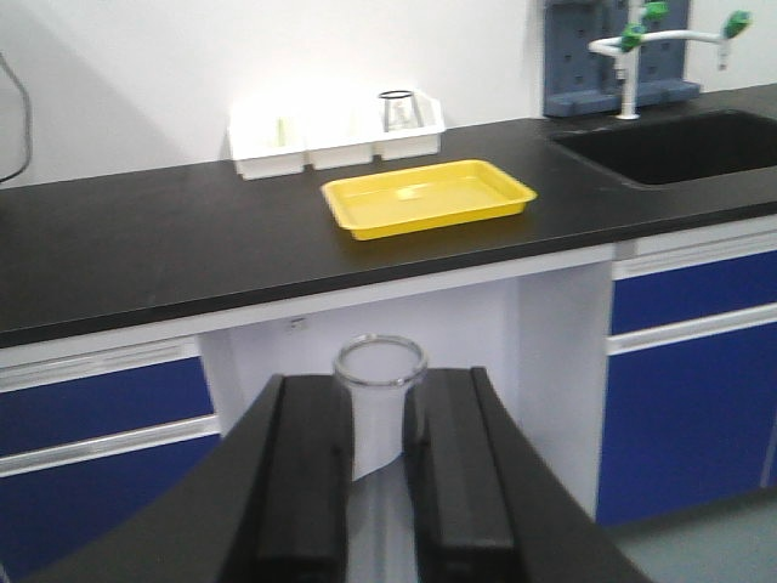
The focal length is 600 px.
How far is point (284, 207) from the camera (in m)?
1.141
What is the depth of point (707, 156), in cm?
153.1
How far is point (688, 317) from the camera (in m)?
1.050
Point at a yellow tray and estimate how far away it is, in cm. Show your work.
Location: (452, 193)
Edges: (333, 213), (517, 182)
Span in the image = √((517 - 333)² + (213 - 182)²) = 187 px
True span ≈ 33.1 cm
Depth = focal length × true span / span in the image = 600 × 33.1 / 187 = 106.2 cm
